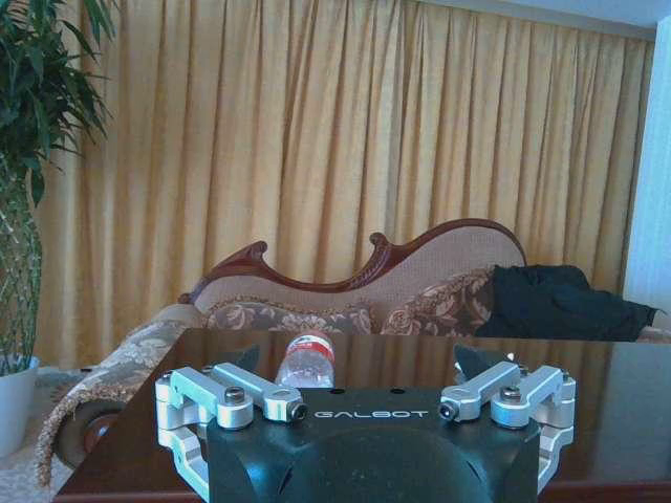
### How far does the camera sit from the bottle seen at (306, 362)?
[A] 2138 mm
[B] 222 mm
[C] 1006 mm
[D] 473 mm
D

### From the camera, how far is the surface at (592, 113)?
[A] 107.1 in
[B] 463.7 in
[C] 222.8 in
A

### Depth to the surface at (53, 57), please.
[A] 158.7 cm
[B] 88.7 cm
A

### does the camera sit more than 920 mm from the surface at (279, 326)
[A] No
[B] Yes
B

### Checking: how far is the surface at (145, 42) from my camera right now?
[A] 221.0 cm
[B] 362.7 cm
A

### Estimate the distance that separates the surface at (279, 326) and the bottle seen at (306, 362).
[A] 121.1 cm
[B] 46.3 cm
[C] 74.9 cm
A

